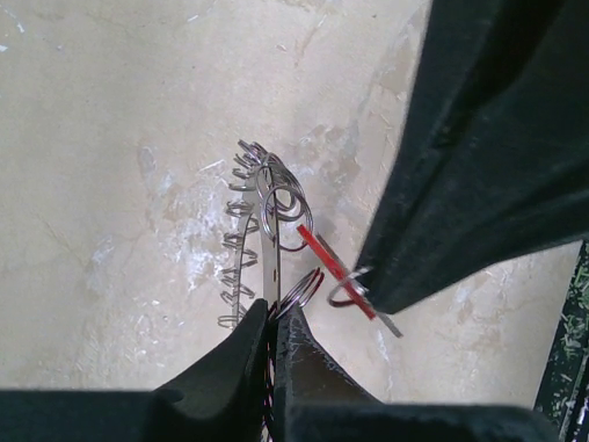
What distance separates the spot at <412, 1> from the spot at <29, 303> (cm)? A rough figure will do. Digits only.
38
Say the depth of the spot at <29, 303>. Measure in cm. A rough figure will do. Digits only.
36
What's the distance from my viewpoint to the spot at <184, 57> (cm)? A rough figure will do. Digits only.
35
